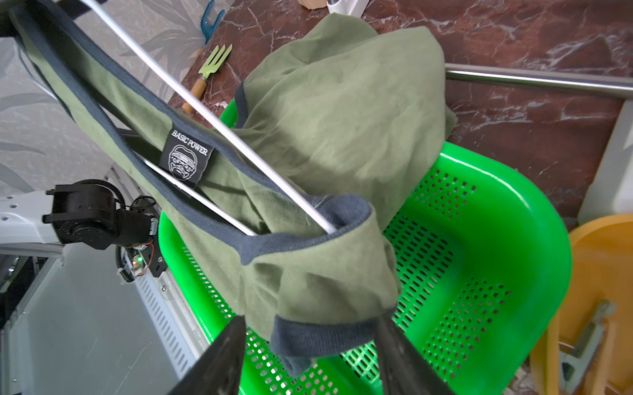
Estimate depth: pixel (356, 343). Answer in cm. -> The depth of pixel (356, 343) is 10 centimeters.
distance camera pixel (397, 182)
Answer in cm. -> In this image, the depth of pixel (397, 182) is roughly 18 centimeters.
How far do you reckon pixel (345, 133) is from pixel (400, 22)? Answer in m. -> The estimated distance from pixel (400, 22) to pixel (345, 133) is 0.30 meters.
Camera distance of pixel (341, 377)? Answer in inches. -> The camera is separated from pixel (341, 377) by 9 inches.
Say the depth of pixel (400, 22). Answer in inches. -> From the viewpoint of this photo, pixel (400, 22) is 14 inches away.
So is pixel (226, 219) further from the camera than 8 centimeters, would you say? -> Yes.
